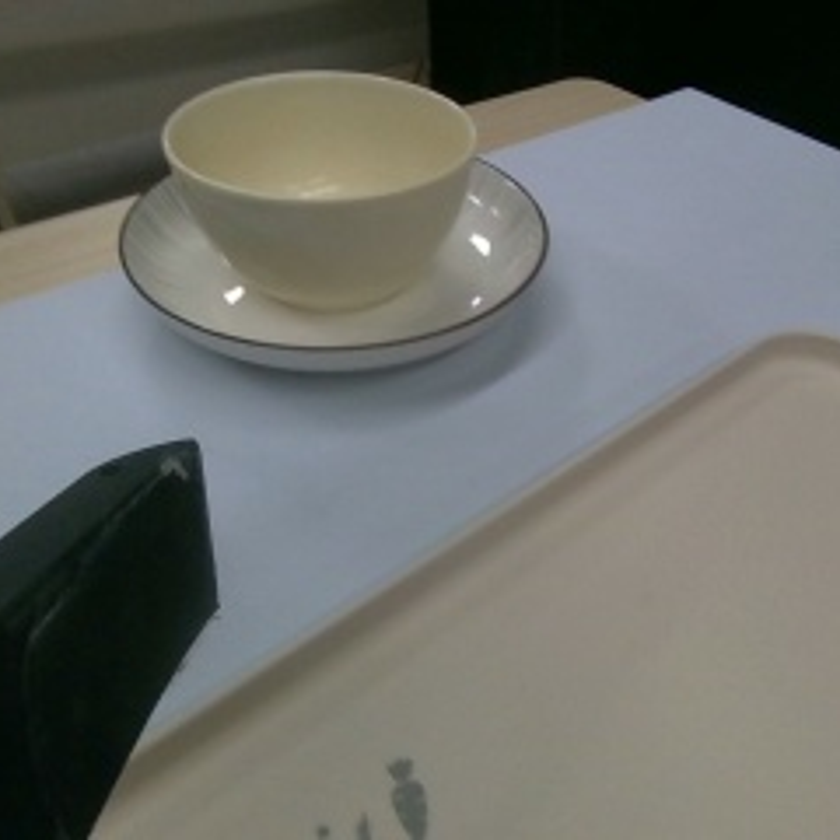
To fit around the cup at pixel (316, 155), the fingers should spread 103 mm.
